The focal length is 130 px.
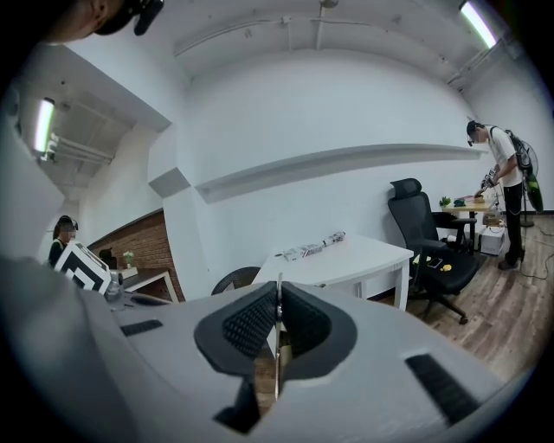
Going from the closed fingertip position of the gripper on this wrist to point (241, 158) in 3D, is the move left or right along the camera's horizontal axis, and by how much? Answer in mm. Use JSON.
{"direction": "left", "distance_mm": 284}

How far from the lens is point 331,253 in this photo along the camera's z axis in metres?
0.802

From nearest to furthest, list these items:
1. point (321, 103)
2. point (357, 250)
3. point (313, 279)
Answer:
point (313, 279) < point (357, 250) < point (321, 103)

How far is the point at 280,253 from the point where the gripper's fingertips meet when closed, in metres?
0.993

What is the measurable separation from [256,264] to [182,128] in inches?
58.30

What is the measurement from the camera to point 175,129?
0.871 meters

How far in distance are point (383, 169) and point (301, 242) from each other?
3.522 feet

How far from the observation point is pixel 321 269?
60.7 cm

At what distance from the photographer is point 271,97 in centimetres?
94.5

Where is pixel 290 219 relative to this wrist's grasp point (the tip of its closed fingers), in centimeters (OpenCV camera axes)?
(11.6, -4.8, 101.2)

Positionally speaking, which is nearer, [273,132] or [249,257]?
[273,132]

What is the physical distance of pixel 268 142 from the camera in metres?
0.962

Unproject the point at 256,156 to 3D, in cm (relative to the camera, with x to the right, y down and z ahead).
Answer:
(-16.9, -50.0, 97.4)

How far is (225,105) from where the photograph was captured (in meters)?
0.982

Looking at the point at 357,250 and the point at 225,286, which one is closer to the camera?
the point at 357,250

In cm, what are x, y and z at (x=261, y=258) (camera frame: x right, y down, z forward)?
(-14.4, 35.8, 114.7)

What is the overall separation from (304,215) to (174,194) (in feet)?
4.015

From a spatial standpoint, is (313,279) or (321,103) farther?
(321,103)

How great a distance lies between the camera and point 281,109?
37.08 inches

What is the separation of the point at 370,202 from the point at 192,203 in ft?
5.217

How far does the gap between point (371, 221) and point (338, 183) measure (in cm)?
46.7

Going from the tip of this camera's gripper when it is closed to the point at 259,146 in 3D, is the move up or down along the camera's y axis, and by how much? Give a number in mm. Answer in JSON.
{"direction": "up", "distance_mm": 636}

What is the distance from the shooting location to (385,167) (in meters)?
1.018

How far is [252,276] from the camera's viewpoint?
110.0 centimetres

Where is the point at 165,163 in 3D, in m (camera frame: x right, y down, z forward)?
(-0.970, -0.476, 0.875)

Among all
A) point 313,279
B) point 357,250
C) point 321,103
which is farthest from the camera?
point 321,103

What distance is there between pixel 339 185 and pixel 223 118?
123.0 centimetres
